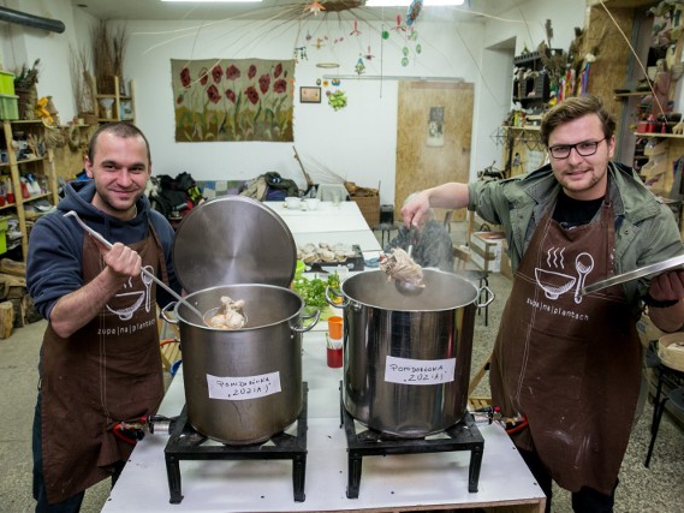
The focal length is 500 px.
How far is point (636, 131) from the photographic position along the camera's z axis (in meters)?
3.70

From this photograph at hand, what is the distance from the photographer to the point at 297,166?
825 cm

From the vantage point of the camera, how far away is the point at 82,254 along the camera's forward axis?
1.54 metres

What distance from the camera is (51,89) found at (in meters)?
6.00

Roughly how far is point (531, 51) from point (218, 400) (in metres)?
6.24

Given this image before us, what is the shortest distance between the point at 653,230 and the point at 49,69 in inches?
264

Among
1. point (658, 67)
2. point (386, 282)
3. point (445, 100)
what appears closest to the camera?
point (386, 282)

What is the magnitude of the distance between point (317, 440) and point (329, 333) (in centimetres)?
58

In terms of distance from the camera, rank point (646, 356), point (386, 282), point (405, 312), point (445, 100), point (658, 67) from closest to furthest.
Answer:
point (405, 312), point (386, 282), point (646, 356), point (658, 67), point (445, 100)

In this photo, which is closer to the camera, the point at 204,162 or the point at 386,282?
the point at 386,282

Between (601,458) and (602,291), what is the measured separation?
559mm

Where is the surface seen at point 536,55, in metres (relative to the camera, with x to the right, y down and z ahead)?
(2.17, -2.24, 5.50)

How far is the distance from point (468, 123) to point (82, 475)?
7.77 meters

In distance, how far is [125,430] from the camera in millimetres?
1494

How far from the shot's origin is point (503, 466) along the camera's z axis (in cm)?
138

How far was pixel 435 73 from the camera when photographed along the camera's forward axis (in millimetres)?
7933

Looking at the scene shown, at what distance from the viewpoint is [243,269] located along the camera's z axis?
1657 mm

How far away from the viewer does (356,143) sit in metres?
8.25

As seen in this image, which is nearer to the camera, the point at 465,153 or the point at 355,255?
the point at 355,255

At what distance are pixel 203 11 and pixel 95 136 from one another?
6325 millimetres

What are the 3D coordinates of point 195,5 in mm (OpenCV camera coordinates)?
(-1918, -3286, 6502)

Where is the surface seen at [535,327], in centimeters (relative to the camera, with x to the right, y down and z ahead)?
(64, 24, 163)

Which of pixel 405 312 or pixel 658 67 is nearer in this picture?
pixel 405 312
